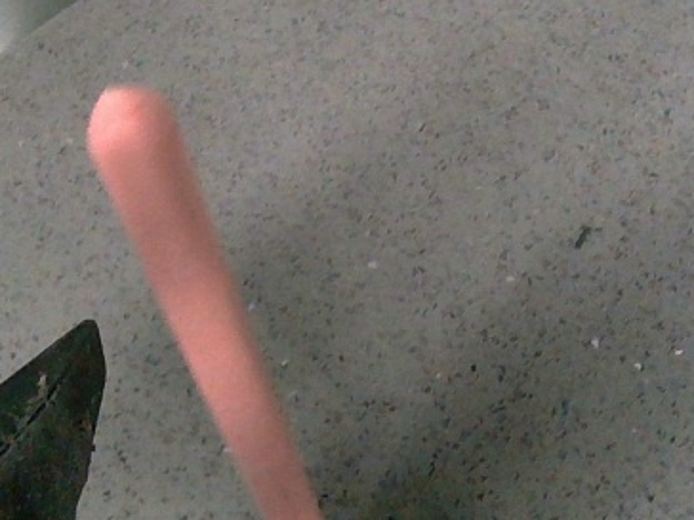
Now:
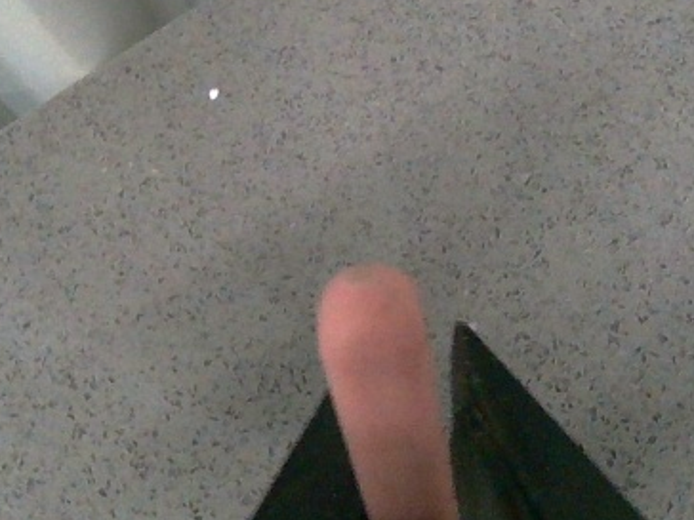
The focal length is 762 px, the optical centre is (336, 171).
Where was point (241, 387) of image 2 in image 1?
[159, 336]
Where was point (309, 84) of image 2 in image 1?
[216, 50]
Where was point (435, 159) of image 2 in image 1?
[336, 112]
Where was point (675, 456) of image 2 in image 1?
[559, 367]
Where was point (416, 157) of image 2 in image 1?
[318, 111]
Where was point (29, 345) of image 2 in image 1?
out of view
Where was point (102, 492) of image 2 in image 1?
hidden
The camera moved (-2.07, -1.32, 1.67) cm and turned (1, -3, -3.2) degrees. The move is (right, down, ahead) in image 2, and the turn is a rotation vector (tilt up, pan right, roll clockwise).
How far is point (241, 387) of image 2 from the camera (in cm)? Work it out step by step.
Same point in image 1: (159, 336)
Lens distortion: small
Without the rotation = (159, 336) rotated by (-1, 3, 3.2) degrees = (191, 339)
Disparity in x = 191 - 241 = -50 px
Pixels from centre = 191 - 336 = -145 px
Depth = (focal length · move right - pixels from centre · move ahead) / disparity = (762 · (-2.07) - (-145) · 1.67) / (-50) = (-1577.34 - (-242.15)) / (-50) = -1335.19 / (-50) = 26.7 cm
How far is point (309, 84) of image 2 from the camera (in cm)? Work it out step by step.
Same point in image 1: (216, 50)
Lens distortion: small
Without the rotation = (216, 50) rotated by (-1, 3, 3.2) degrees = (263, 59)
Disparity in x = 263 - 309 = -46 px
Pixels from centre = 263 - 336 = -73 px
Depth = (focal length · move right - pixels from centre · move ahead) / disparity = (762 · (-2.07) - (-73) · 1.67) / (-46) = (-1577.34 - (-121.91)) / (-46) = -1455.43 / (-46) = 31.6 cm
